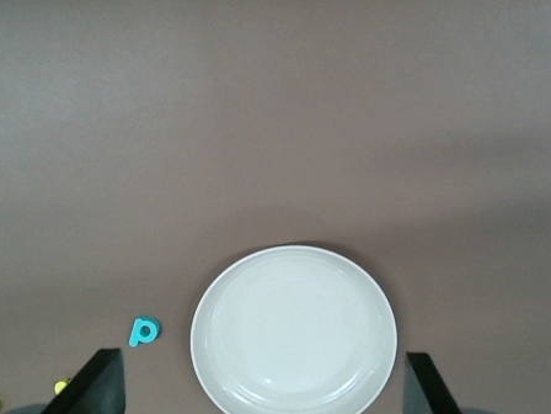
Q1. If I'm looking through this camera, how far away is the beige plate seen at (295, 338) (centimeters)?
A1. About 48.1 cm

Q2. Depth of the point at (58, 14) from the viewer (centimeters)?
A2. About 42.9 cm

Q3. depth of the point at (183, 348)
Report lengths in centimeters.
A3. About 49.3 cm

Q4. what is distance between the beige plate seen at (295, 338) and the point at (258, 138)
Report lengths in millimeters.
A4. About 201 mm

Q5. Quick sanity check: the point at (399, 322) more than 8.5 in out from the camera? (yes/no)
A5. Yes

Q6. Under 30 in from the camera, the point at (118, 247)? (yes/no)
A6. Yes

